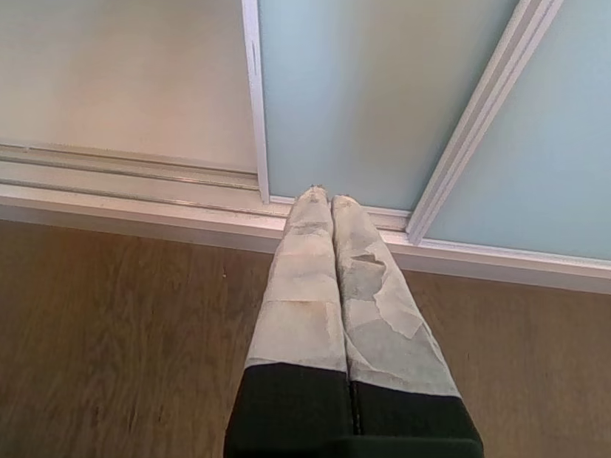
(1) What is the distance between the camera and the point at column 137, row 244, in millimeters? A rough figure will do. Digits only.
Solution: 761
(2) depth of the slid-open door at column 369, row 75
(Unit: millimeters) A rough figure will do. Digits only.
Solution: 475
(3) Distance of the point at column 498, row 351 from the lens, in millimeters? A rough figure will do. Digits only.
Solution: 728
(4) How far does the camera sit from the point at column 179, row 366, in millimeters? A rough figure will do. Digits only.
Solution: 683
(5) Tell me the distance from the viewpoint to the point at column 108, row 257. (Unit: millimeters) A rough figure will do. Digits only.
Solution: 749
